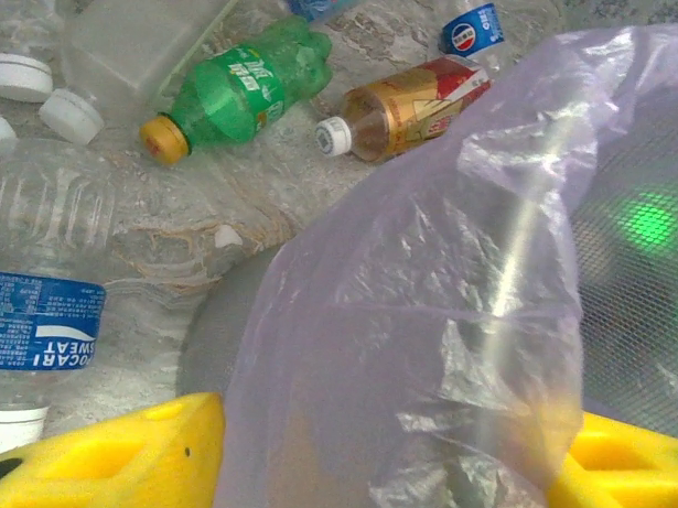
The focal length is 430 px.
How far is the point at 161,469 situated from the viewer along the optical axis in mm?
65

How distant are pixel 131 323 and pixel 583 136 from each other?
293 mm

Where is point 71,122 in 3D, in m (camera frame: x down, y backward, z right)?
(-0.077, -0.251, -0.157)

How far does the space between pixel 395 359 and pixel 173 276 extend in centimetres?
27.6

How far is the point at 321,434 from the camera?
0.229ft

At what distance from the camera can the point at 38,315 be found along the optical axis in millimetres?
213

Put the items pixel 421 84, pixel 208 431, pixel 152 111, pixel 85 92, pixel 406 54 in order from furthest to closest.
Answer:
pixel 406 54
pixel 421 84
pixel 152 111
pixel 85 92
pixel 208 431

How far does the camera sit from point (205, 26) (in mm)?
290

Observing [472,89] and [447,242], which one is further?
[472,89]

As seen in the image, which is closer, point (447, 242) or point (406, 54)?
point (447, 242)

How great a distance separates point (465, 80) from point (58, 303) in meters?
0.363

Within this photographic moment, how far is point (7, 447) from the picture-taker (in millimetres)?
220

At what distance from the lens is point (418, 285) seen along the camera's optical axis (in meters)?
0.069

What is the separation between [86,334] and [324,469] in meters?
0.214

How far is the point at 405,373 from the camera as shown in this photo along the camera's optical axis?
6.3 centimetres

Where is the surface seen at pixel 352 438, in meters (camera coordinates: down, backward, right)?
(0.028, -0.065, 0.002)

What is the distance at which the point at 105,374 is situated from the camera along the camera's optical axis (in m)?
0.281

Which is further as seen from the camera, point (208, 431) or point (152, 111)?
point (152, 111)

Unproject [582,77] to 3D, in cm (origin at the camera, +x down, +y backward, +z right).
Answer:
(-3.2, -7.7, 4.4)

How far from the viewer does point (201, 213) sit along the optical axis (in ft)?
1.069

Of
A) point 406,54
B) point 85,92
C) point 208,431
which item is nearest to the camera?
point 208,431

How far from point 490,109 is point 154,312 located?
28.0 cm

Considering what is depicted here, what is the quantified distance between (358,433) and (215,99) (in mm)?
269
